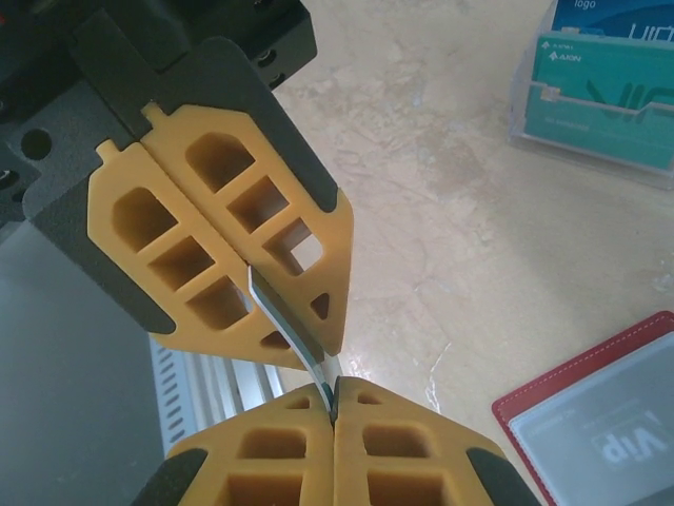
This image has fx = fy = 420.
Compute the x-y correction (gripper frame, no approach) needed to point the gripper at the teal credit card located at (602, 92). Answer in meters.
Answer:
Right 0.153 meters, then up 0.047 meters.
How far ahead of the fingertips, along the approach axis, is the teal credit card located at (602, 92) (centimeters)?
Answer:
18.9 centimeters.
